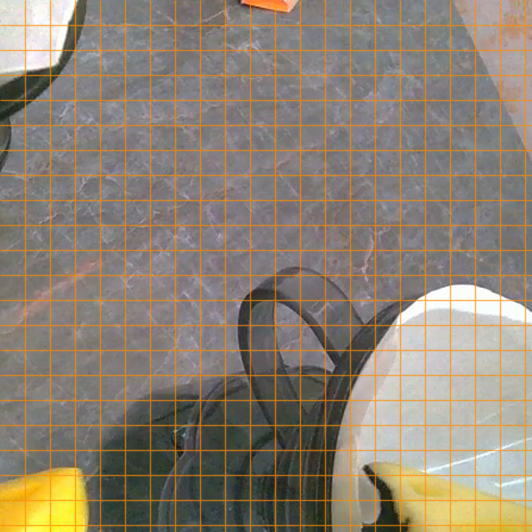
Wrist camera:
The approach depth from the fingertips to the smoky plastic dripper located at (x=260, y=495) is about 47 mm.
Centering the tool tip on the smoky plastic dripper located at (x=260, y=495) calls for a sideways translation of 12 mm right.
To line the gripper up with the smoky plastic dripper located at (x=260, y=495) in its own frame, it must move 51 mm down.
